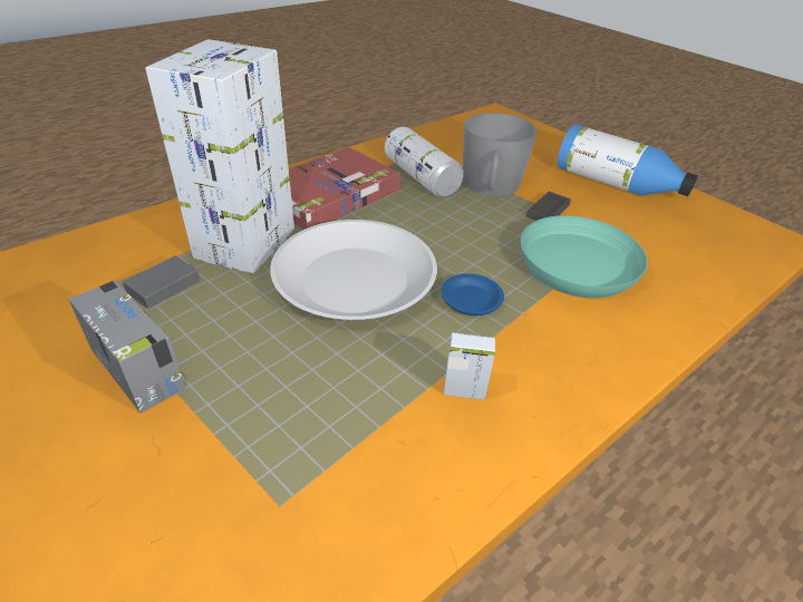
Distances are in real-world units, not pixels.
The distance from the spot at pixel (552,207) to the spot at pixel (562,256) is 115 mm.
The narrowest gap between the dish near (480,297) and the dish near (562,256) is 48 mm.
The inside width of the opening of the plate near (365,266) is 171 mm.
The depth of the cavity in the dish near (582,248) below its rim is 21 mm.
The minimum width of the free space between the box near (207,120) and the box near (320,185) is 8 mm.
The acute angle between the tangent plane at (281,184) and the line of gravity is 0°.
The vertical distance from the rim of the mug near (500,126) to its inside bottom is 76 mm.
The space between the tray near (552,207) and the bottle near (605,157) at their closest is 74 mm.
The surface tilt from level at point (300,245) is 38°.
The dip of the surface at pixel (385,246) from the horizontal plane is 30°.
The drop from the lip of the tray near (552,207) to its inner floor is 8 mm.
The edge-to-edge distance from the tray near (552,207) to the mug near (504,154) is 41 mm.
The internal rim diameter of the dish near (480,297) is 59 mm.
